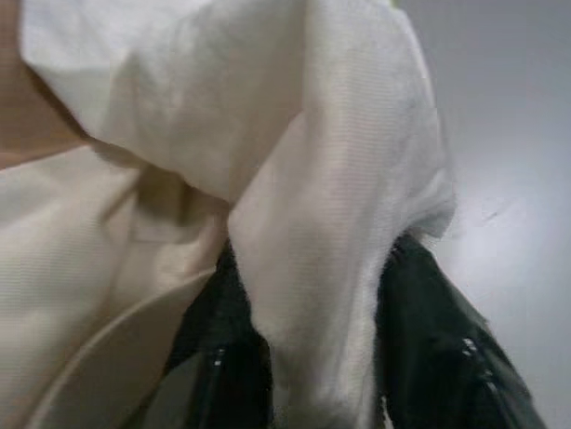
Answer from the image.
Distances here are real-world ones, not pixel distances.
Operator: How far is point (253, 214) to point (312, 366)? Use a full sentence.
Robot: As the crow flies, point (253, 214) to point (312, 366) is 2.7 cm.
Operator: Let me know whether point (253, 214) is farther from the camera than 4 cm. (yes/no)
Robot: Yes
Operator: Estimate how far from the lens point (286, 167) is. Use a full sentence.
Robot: In camera coordinates, point (286, 167) has a depth of 6.5 cm.
